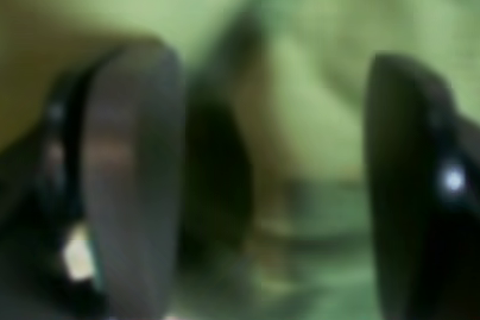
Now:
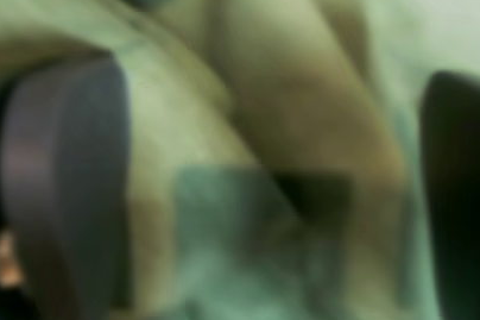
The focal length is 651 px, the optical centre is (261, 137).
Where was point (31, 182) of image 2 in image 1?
moved
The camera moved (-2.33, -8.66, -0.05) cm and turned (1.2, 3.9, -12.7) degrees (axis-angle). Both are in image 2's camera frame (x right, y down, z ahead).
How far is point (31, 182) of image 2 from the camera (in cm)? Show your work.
In image 1: it moved, so can't triangulate
Estimated depth ~ 8.4 cm
